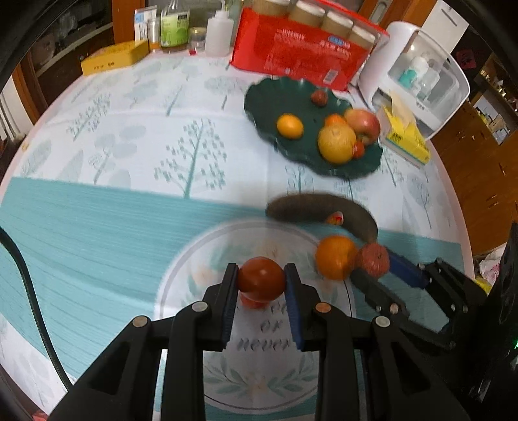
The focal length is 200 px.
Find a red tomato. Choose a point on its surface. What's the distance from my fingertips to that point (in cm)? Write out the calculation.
Where the fingertips would meet: pixel (257, 271), depth: about 13.1 cm
Red tomato: pixel (261, 282), depth: about 10.8 cm
Ahead = object depth - fingertip depth = 10.8 - 13.1 = -2.3 cm
Right of the fingertips: about 0.2 cm
Down from the fingertips: about 0.1 cm
Distance = sqrt(ahead^2 + right^2 + down^2) = sqrt((-2.3)^2 + 0.2^2 + 0.1^2) = 2.3 cm
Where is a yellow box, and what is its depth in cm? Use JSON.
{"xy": [409, 139], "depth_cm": 29.6}
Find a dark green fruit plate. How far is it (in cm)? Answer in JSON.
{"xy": [270, 98], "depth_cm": 28.9}
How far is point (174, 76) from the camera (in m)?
0.292
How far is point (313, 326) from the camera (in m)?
0.070
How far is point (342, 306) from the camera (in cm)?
18.7
